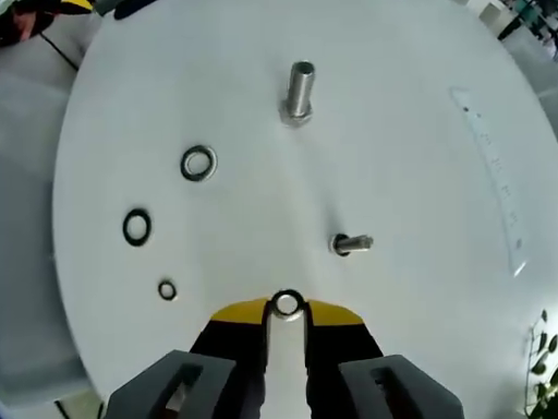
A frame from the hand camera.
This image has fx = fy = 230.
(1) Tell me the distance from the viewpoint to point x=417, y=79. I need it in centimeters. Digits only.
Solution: 23.8
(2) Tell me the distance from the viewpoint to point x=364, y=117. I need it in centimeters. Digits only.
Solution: 21.7
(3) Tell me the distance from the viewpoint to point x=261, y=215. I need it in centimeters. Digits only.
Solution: 19.2
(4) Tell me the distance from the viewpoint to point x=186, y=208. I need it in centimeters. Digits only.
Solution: 19.1
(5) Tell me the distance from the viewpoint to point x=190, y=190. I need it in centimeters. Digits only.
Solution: 19.4
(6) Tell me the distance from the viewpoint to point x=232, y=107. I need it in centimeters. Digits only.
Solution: 21.2
